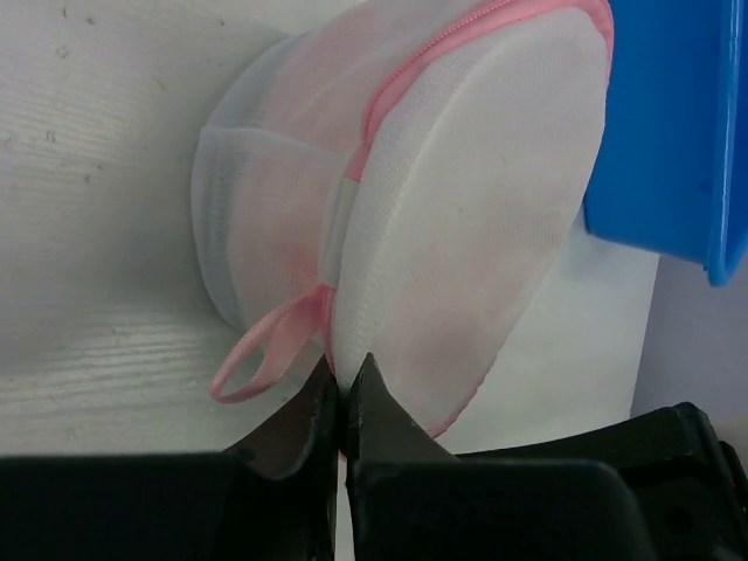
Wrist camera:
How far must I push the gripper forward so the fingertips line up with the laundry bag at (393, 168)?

0.016 m

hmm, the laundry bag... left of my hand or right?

Right

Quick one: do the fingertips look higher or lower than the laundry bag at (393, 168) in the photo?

Lower

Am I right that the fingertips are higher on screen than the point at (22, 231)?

No

